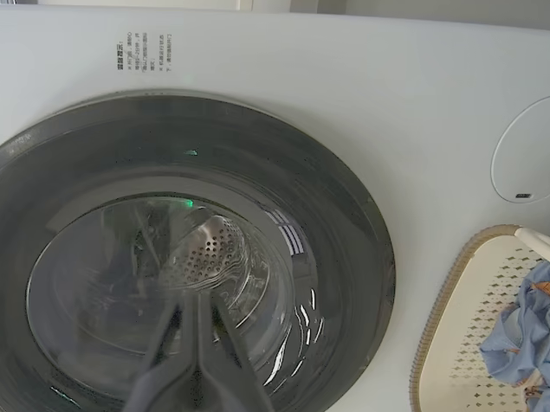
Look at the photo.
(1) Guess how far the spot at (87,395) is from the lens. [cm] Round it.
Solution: ~45 centimeters
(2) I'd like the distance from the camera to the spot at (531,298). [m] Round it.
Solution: ~0.48 meters
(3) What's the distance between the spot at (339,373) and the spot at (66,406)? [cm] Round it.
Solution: ~31 centimeters
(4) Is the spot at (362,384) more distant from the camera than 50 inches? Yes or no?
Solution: No
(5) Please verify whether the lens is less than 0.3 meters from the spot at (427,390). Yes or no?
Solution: No
